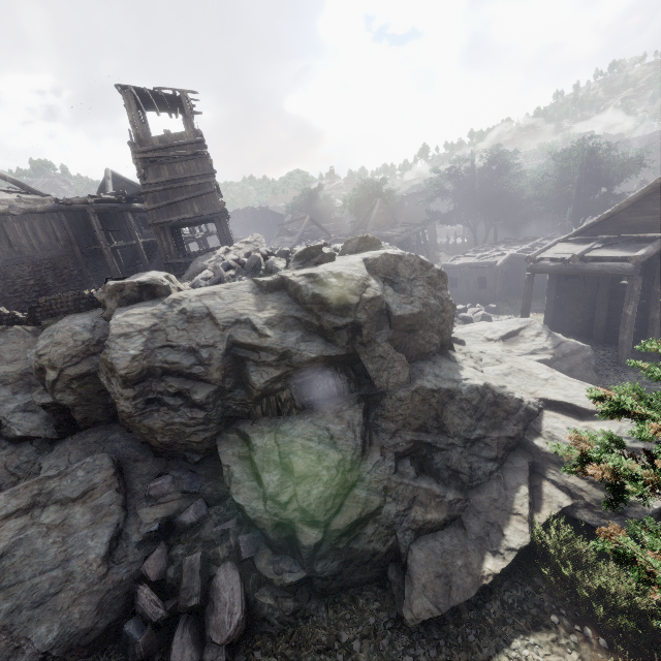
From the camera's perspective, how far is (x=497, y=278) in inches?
952

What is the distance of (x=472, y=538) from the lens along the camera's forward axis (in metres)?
7.30

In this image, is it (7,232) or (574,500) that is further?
(7,232)

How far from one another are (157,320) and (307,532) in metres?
6.72

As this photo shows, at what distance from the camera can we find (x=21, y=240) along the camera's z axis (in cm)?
1722

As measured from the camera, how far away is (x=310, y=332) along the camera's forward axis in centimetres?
930

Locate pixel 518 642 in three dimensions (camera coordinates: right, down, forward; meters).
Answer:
(3.46, 5.73, 6.07)

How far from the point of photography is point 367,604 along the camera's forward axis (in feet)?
23.0

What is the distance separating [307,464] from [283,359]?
8.85 feet

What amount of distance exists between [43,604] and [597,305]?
73.4ft

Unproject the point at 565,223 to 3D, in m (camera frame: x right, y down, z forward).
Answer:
(30.19, -13.74, 42.47)

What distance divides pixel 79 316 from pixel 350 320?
9.46m

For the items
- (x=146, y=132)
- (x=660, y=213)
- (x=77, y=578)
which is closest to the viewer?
(x=77, y=578)

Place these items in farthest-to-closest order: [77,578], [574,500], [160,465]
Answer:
1. [160,465]
2. [574,500]
3. [77,578]

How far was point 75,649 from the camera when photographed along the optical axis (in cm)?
663

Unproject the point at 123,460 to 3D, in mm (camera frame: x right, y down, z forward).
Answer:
(-5869, 3674, 9367)

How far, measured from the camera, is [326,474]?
7.30 metres

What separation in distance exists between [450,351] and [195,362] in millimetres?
9118

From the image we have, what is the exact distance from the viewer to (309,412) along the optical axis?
8781 mm

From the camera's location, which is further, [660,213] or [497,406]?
[660,213]

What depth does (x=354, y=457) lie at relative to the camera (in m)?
7.87

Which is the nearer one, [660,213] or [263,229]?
[660,213]

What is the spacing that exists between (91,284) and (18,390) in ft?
36.4
